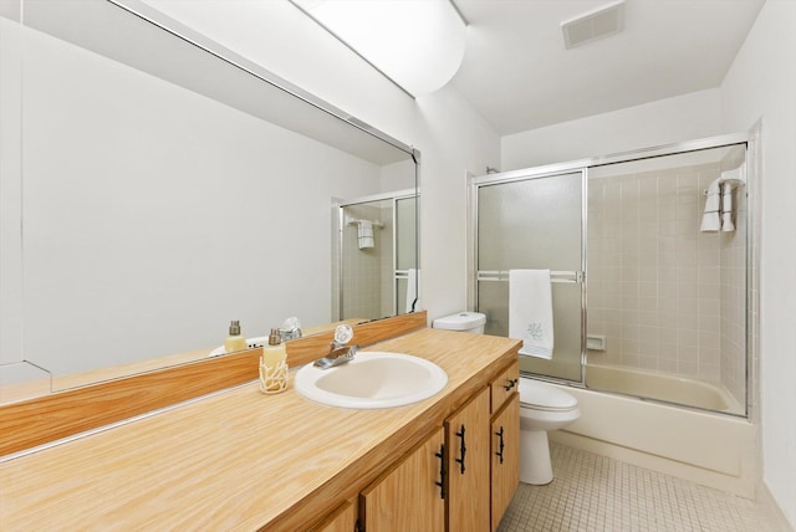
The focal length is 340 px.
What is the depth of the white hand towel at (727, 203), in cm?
188.5
